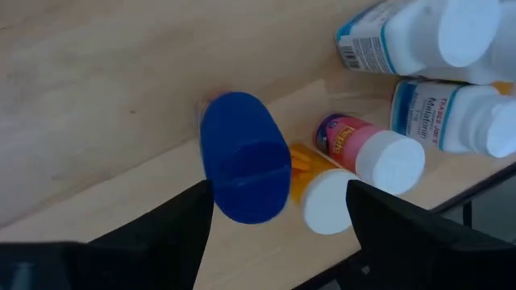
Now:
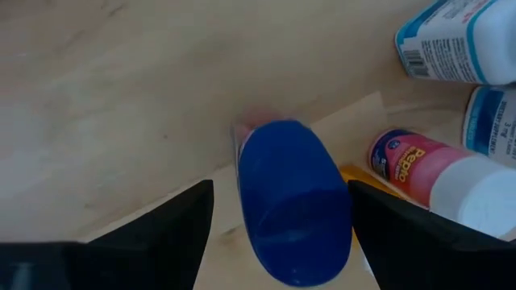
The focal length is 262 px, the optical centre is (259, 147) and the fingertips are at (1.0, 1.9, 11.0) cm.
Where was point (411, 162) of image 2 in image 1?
[344, 137]
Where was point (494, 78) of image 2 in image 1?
[401, 70]
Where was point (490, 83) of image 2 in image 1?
[399, 74]
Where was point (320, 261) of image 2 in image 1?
[263, 201]
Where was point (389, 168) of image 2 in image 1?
[329, 144]
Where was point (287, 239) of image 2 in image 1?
[237, 185]
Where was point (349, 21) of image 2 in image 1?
[298, 18]
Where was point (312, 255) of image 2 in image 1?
[257, 196]
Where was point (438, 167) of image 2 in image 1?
[362, 140]
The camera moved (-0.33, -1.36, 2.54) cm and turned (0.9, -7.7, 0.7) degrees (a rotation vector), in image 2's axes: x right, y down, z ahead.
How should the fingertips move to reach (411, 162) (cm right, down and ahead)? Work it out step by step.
In image 1: (344, 137)
Lens distortion: small
Corrected for the turn = (344, 137) rotated by (-0.9, 7.7, -0.7) degrees = (385, 139)
Shift in x = 385 - 411 = -26 px
Pixels from centre = 385 - 259 = 126 px
Depth = (focal length * move right - pixels from centre * move ahead) / shift = (262 * (-0.33) - 126 * 2.54) / (-26) = (-86.46 - 320.04) / (-26) = -406.5 / (-26) = 15.6 cm
Right of the camera = (x - centre x) * depth / focal length = (411 - 259) * 15.6 / 262 = 9.1 cm
Down from the camera = (y - centre y) * depth / focal length = (162 - 147) * 15.6 / 262 = 0.9 cm
From the fingertips = (right, down, depth) - fingertips = (9.1, 0.9, 15.6) - (1.0, 1.9, 11.0) = (8.1, -1.0, 4.6) cm
Between the fingers? no
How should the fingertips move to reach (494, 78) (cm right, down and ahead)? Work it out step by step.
In image 1: (401, 70)
Lens distortion: small
Corrected for the turn = (401, 70) rotated by (-0.9, 7.7, -0.7) degrees = (449, 66)
Shift in x = 449 - 494 = -45 px
Pixels from centre = 449 - 259 = 190 px
Depth = (focal length * move right - pixels from centre * move ahead) / shift = (262 * (-0.33) - 190 * 2.54) / (-45) = (-86.46 - 482.6) / (-45) = -569.06 / (-45) = 12.6 cm
Right of the camera = (x - centre x) * depth / focal length = (494 - 259) * 12.6 / 262 = 11.3 cm
Down from the camera = (y - centre y) * depth / focal length = (78 - 147) * 12.6 / 262 = -3.3 cm
From the fingertips = (right, down, depth) - fingertips = (11.3, -3.3, 12.6) - (1.0, 1.9, 11.0) = (10.3, -5.2, 1.6) cm
Between the fingers? no
